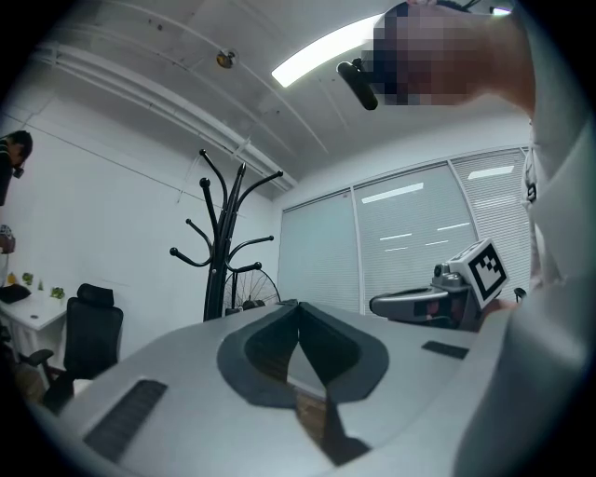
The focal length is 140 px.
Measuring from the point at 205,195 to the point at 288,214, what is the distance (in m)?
1.82

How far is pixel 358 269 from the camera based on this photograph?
49.17 inches

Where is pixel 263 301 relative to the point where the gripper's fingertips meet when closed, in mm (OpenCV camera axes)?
(-343, 564, 1135)

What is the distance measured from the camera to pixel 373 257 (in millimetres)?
1203

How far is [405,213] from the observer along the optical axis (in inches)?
44.06

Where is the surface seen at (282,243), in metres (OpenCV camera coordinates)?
(-0.221, 0.100, 1.958)

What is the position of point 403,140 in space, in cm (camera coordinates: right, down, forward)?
(126.3, -115.7, 125.5)

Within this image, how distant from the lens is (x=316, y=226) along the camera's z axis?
1702mm

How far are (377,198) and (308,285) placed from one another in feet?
3.92

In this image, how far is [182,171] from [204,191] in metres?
1.69

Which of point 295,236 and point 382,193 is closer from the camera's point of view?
point 382,193

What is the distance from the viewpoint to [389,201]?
123.7cm

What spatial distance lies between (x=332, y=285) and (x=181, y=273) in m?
1.57

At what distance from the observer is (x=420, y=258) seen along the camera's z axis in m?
0.96

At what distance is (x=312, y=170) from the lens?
203.3 cm

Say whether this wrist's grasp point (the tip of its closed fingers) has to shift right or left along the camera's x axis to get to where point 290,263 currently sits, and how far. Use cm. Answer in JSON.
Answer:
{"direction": "left", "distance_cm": 11.4}

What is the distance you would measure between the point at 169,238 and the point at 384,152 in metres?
2.56

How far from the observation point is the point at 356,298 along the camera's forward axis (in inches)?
46.86

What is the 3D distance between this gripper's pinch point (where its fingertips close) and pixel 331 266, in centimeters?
138.9

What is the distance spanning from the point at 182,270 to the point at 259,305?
881 millimetres

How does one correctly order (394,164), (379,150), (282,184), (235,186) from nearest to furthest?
(235,186), (394,164), (379,150), (282,184)

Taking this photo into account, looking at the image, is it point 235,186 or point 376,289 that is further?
point 376,289

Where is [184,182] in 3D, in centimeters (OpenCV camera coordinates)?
(-131.1, -63.0, 130.7)

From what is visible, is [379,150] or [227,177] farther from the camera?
[227,177]

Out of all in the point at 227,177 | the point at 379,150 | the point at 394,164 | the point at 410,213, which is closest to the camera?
the point at 410,213

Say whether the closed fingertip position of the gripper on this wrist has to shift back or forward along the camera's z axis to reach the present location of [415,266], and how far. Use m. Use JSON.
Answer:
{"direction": "forward", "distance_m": 0.854}

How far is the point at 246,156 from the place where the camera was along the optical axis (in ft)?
5.09
